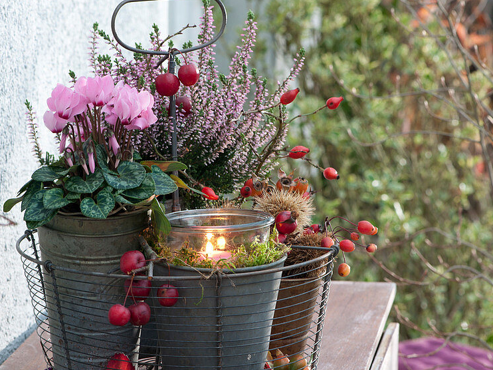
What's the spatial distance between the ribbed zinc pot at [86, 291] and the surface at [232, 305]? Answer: 0.138 m
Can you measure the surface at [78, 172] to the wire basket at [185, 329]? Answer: 0.176 m
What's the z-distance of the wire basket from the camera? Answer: 0.922 m
